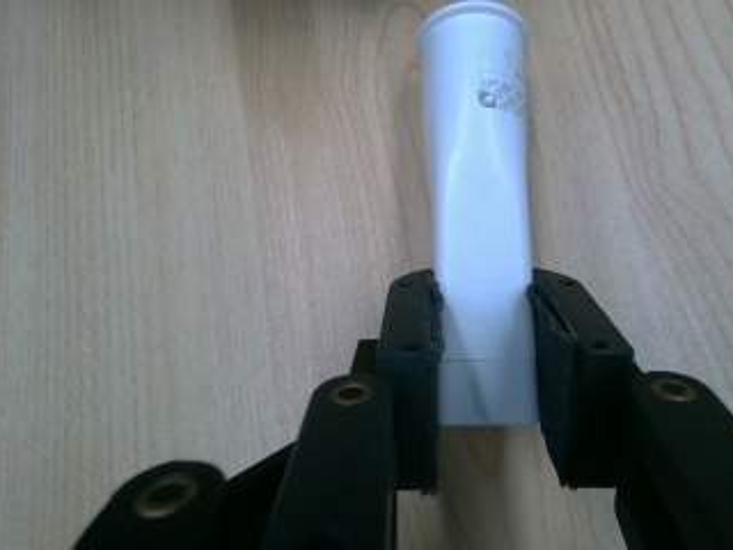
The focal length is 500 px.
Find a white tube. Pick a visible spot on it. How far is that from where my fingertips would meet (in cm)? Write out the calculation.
Where the fingertips would meet: pixel (478, 303), depth ~ 11.2 cm
White tube: pixel (475, 33), depth ~ 8.9 cm
Forward = object depth - fingertip depth = 8.9 - 11.2 = -2.3 cm
Right of the fingertips ~ -0.2 cm
Down from the fingertips ~ -5.0 cm
Distance = sqrt(forward**2 + right**2 + down**2) = sqrt((-2.3)**2 + (-0.2)**2 + (-5.0)**2) = 5.5 cm
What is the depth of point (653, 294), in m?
0.116
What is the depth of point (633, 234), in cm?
12.1
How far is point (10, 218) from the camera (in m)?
0.120
